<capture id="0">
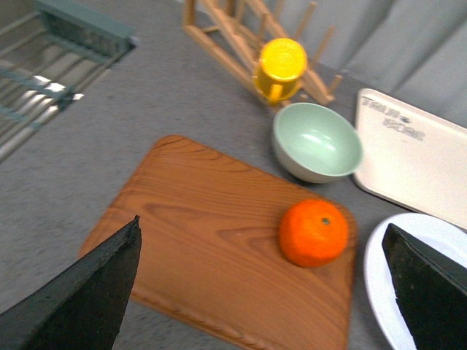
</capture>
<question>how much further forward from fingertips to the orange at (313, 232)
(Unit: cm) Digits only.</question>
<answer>15.7</answer>
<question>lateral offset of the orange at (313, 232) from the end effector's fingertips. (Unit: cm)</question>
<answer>right 7.4</answer>
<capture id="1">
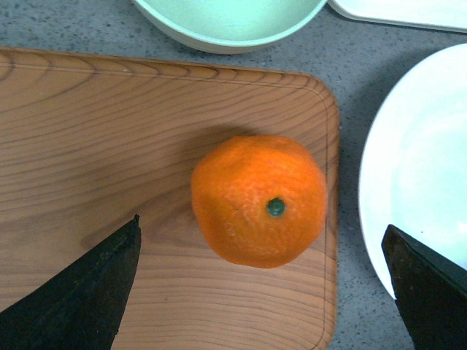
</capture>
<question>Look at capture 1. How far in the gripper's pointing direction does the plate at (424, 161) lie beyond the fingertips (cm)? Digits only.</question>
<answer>13.3</answer>
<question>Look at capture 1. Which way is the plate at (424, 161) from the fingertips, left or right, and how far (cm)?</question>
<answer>right 14.6</answer>
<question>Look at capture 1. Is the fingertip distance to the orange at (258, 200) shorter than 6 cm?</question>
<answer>yes</answer>
